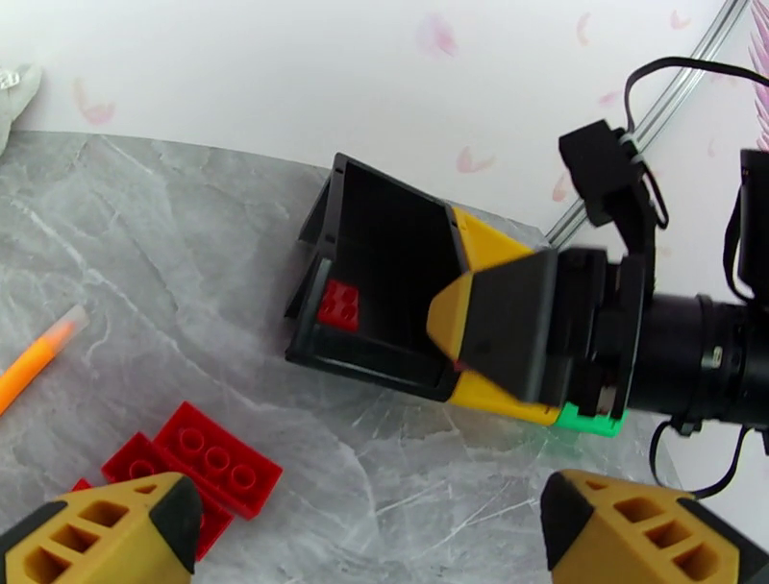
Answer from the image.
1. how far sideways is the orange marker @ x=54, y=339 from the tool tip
7 inches left
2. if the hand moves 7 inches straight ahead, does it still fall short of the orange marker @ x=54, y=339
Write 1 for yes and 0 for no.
0
